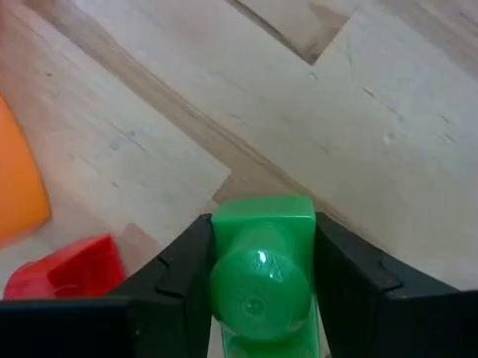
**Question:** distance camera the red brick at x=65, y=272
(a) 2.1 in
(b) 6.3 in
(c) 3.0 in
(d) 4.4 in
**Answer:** d

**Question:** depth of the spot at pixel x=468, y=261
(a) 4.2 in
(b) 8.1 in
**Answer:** a

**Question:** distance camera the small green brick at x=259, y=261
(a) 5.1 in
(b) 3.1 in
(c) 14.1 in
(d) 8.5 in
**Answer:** b

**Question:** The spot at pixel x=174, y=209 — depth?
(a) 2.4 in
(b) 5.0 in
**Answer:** b

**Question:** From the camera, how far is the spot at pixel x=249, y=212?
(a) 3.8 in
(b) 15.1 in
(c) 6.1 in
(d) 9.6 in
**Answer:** a

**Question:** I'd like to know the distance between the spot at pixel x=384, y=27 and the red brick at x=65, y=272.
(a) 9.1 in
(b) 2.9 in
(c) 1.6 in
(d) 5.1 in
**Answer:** d

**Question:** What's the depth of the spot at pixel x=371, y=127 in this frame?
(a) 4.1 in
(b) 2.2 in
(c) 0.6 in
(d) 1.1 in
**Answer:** a

